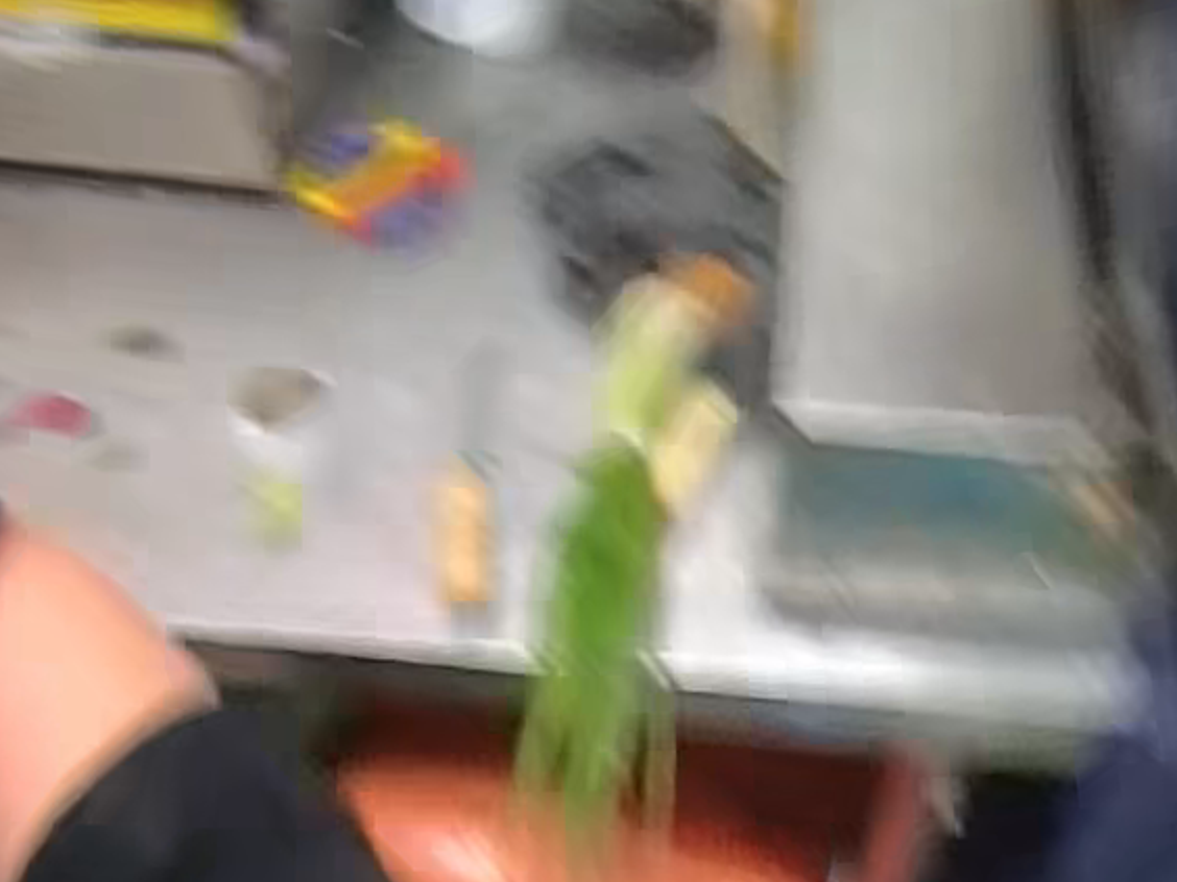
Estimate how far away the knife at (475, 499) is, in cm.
80.6
